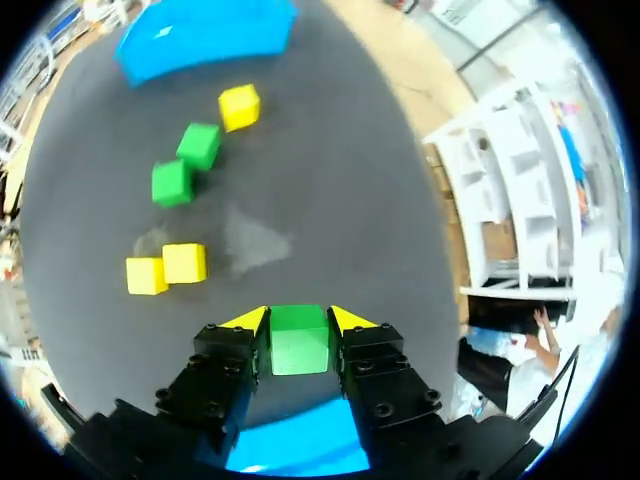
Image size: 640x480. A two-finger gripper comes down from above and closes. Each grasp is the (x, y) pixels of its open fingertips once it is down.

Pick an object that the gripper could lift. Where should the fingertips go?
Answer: [[171, 160], [210, 181]]

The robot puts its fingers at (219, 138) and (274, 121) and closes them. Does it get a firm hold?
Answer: No

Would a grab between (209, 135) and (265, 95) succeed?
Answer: No

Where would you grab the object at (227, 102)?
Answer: [[213, 121], [265, 104]]

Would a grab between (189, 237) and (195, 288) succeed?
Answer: Yes

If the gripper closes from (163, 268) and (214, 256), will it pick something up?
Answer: No

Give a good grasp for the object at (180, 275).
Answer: [[185, 233], [191, 292]]

